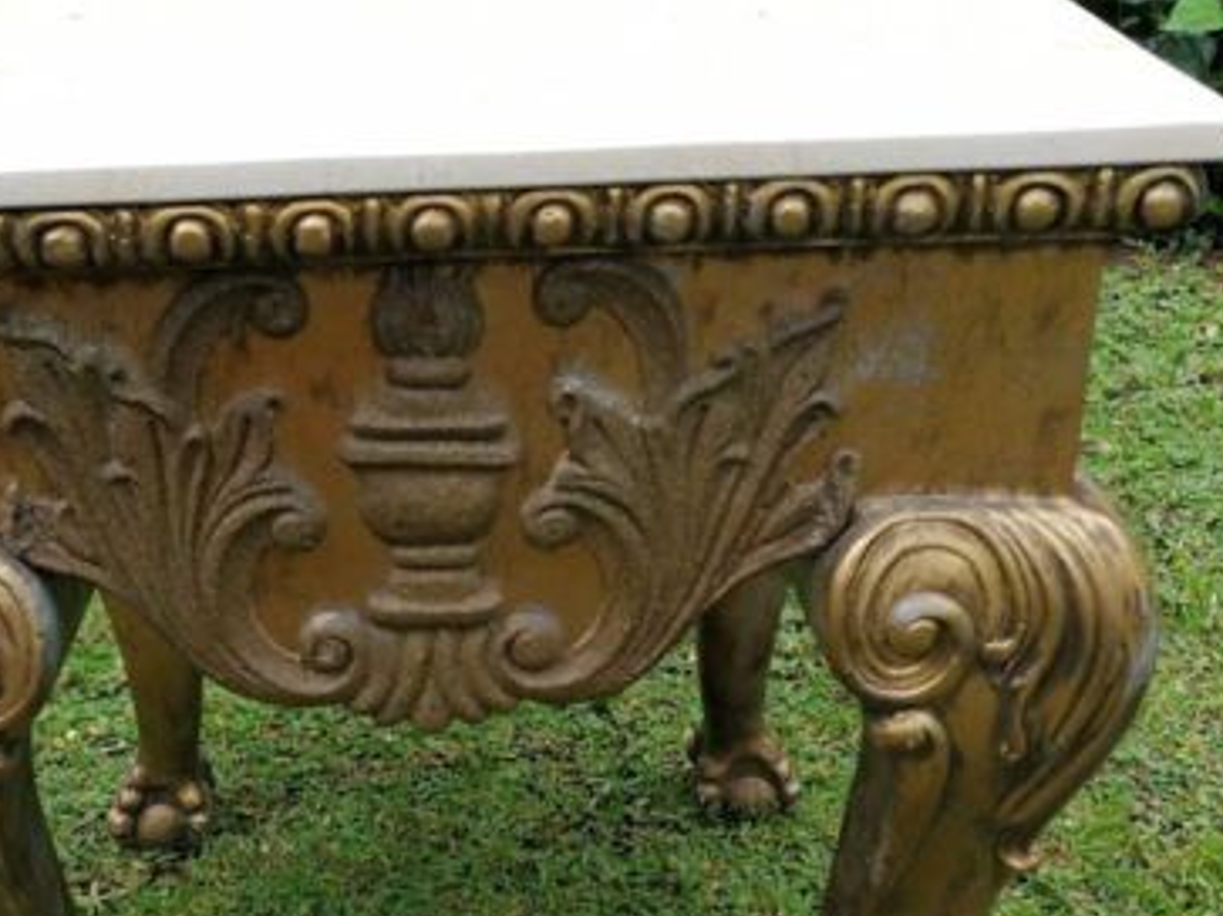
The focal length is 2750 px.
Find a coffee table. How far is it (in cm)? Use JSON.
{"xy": [432, 409], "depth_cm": 102.6}
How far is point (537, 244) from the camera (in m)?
0.98
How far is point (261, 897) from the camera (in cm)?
152.1
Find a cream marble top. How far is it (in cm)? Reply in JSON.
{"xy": [416, 58], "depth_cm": 105.9}
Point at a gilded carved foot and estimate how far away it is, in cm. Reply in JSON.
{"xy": [945, 806], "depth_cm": 109.5}
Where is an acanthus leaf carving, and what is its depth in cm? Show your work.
Position in the image: (426, 486)
Edge pixels: (8, 493), (850, 479)
Apparent size = √((850 − 8)² + (493 − 479)²) = 842 px
Physical size ≈ 31.8 cm
Distance from the camera = focal length × physical size ÷ apparent size = 2750 × 31.8 ÷ 842 = 103.9 cm
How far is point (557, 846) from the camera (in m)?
1.56
